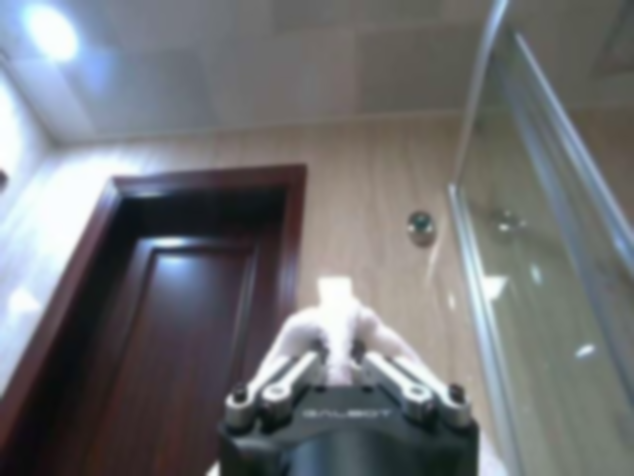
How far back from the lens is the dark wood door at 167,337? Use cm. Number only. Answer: 112
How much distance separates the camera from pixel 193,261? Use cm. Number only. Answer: 127
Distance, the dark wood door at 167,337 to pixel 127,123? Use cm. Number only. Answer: 86
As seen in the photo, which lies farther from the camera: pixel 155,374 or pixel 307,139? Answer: pixel 307,139
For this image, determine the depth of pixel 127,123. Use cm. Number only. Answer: 150
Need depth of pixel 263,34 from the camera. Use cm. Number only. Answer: 123
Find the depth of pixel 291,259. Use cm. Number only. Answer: 108
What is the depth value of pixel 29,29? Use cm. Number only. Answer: 128
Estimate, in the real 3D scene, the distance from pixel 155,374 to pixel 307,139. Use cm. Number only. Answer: 89
